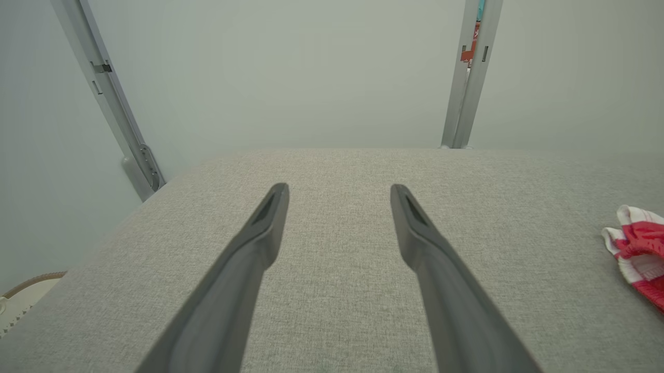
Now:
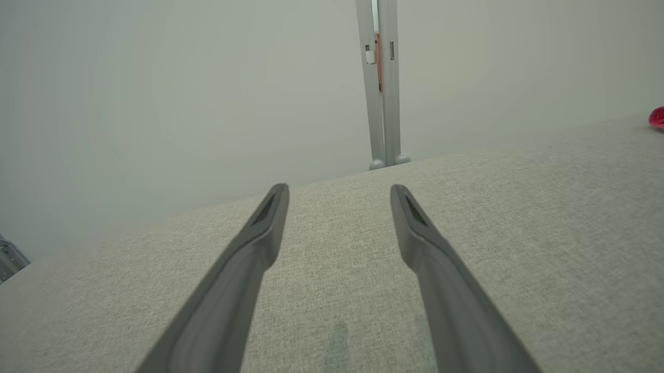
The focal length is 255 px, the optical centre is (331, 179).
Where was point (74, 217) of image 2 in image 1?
[197, 139]
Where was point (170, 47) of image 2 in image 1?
[305, 21]
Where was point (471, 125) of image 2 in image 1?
[540, 133]
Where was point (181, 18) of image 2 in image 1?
[319, 0]
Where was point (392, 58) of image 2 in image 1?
[483, 60]
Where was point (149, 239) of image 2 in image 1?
[295, 158]
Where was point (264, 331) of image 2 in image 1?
[390, 211]
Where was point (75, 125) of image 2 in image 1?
[219, 69]
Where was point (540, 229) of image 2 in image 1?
[565, 201]
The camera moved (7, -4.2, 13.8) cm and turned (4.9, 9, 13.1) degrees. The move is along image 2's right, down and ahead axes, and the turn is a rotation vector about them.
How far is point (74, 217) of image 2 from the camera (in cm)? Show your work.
Same point in image 1: (197, 139)
Lens distortion: too large to triangulate
Depth by eye ~ 59.7 cm
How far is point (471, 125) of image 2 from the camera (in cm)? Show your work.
Same point in image 1: (540, 133)
Lens distortion: small
With the camera's turn undone = (540, 133) rotated by (-4.9, -9, -13.1) degrees = (467, 122)
Parallax in x = 467 - 471 = -4 px, too small to triangulate
Depth by eye ~ 63.1 cm
